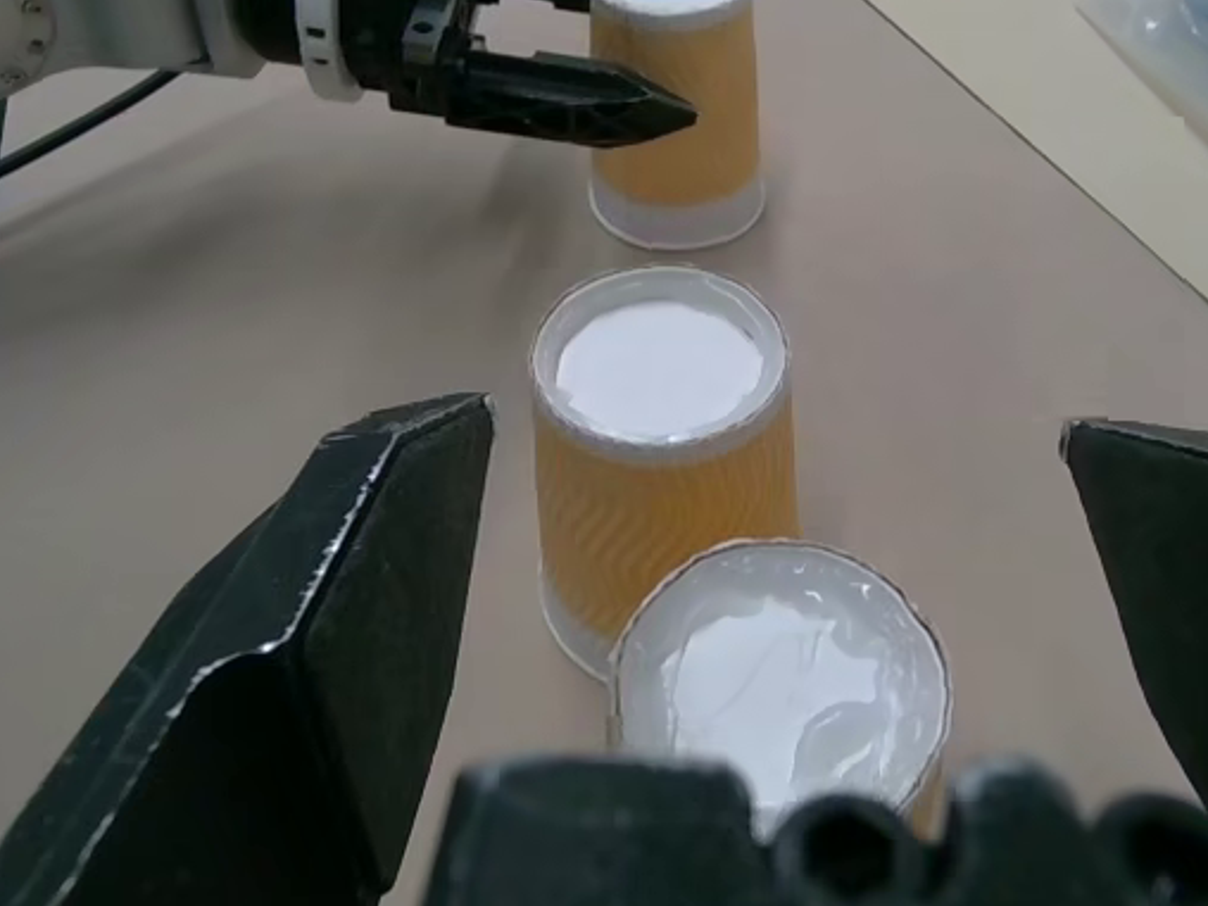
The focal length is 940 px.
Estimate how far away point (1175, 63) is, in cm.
43.2
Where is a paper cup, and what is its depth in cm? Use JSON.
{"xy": [662, 365], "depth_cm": 19.7}
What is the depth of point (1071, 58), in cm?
45.2
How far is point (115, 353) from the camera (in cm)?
31.1
